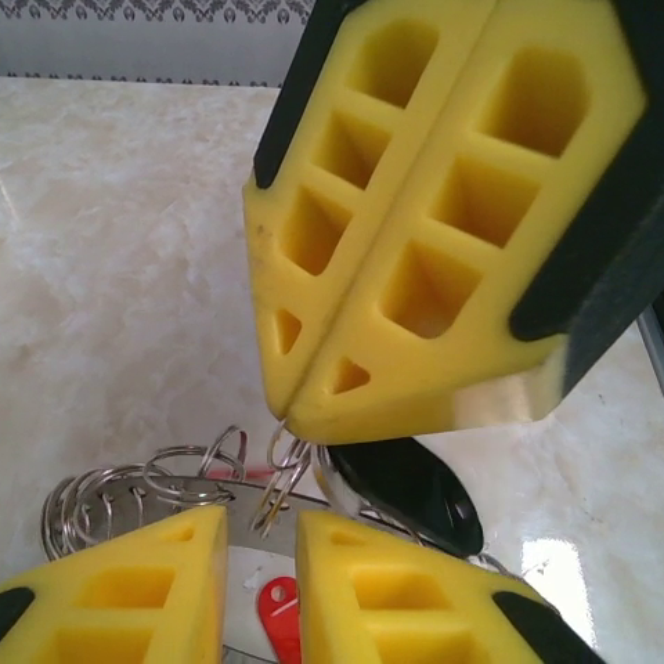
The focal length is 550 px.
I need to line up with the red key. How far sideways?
right 7 mm
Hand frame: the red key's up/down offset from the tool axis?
down 127 mm
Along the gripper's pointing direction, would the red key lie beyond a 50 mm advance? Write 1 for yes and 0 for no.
1
